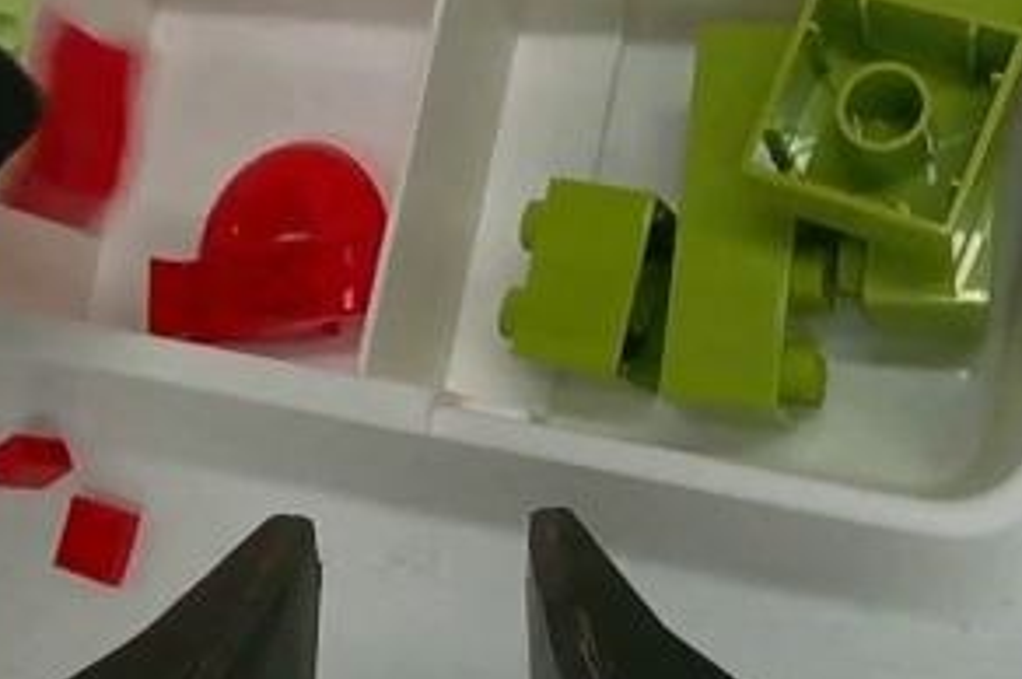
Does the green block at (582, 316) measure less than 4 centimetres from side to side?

Yep.

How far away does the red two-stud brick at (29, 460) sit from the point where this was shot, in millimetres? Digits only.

290

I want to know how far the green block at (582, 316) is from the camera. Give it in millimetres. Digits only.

230

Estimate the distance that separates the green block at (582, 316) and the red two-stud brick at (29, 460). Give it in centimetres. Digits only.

12.9

